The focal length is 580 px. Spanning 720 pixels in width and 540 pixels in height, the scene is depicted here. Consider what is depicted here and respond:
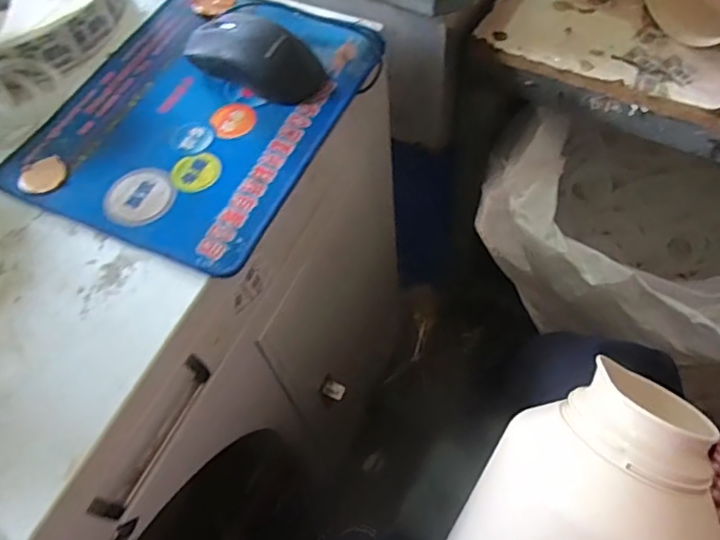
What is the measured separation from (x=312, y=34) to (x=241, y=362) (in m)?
0.28

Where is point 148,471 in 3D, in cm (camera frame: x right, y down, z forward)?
(-14.3, 13.7, 40.4)

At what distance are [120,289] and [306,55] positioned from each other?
8.95 inches

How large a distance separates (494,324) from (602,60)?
22.23 inches

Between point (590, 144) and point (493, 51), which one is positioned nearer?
point (493, 51)

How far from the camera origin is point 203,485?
0.91 meters

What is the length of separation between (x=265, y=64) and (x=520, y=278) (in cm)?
41.7

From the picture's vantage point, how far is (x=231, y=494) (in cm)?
94.3

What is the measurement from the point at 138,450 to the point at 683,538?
323 millimetres

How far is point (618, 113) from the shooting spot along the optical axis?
0.55m

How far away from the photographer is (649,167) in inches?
31.34

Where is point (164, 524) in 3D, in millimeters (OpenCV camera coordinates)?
(-271, 356, 829)

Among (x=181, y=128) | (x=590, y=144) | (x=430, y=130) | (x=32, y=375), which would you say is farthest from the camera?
(x=590, y=144)

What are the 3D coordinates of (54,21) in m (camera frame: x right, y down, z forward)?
(-0.243, -0.199, 0.472)

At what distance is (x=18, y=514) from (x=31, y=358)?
0.09m

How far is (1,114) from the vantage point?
453 mm

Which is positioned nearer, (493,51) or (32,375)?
(32,375)

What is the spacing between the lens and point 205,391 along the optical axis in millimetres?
436

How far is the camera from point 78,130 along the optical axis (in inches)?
17.89

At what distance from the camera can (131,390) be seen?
1.161 feet

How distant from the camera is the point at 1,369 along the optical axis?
0.36m

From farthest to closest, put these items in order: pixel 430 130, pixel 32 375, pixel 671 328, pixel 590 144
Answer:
pixel 590 144 → pixel 430 130 → pixel 671 328 → pixel 32 375

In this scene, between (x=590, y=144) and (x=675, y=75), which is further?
(x=590, y=144)
